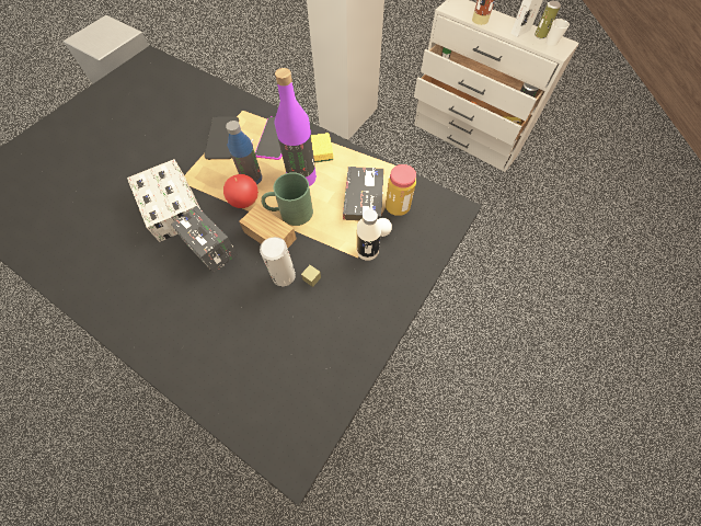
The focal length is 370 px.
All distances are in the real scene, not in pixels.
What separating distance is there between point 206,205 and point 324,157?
1.085 feet

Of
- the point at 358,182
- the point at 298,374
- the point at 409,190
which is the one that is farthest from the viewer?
the point at 358,182

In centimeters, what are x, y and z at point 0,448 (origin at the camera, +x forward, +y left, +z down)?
(153.6, 144.9, 76.9)

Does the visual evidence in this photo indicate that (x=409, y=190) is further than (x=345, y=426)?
Yes

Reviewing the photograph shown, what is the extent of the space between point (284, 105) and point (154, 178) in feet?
1.26

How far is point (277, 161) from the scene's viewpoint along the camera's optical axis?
3.307ft

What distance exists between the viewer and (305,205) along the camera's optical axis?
85.8cm

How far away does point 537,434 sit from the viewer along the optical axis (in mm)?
1547

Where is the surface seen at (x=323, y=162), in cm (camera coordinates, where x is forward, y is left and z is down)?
(100.5, 7.3, -27.2)

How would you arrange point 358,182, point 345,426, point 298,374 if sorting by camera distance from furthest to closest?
point 358,182 → point 298,374 → point 345,426

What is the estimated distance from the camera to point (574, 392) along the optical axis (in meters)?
1.62

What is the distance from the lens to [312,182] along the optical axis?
0.97 m

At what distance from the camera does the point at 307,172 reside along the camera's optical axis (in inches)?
36.21

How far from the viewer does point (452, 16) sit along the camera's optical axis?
174.4 cm

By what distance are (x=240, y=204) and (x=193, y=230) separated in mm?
133

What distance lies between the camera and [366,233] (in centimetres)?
77.2

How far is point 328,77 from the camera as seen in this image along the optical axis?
6.611 feet

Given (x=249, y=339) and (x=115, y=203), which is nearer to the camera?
(x=249, y=339)

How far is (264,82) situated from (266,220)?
2.12 meters

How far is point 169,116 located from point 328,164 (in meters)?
0.51

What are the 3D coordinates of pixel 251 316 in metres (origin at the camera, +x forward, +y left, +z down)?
(0.805, 0.215, 0.115)

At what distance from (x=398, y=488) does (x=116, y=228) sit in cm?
135.3
